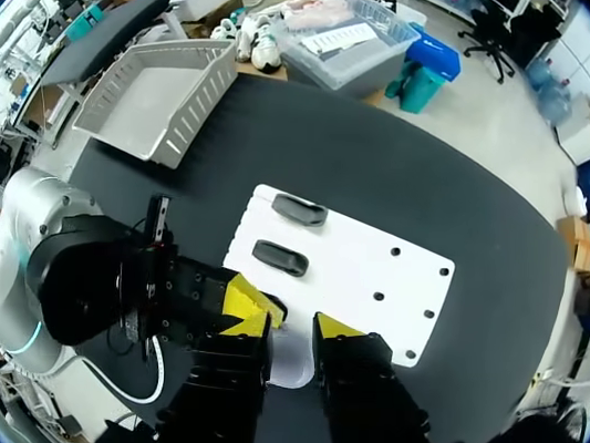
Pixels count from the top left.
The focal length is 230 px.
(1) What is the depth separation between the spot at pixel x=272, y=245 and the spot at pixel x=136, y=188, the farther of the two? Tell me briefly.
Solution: Roughly 7.1 centimeters farther from the camera.
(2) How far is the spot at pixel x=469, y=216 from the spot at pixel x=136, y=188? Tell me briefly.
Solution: Close to 54.7 centimeters.
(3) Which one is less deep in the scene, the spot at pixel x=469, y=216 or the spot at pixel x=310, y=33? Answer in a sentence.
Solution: The spot at pixel x=469, y=216 is the nearer one.
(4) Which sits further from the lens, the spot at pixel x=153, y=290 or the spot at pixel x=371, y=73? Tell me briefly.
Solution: Probably the spot at pixel x=371, y=73.
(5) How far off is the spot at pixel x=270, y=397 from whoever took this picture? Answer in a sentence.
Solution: I'd estimate 26.0 centimeters.
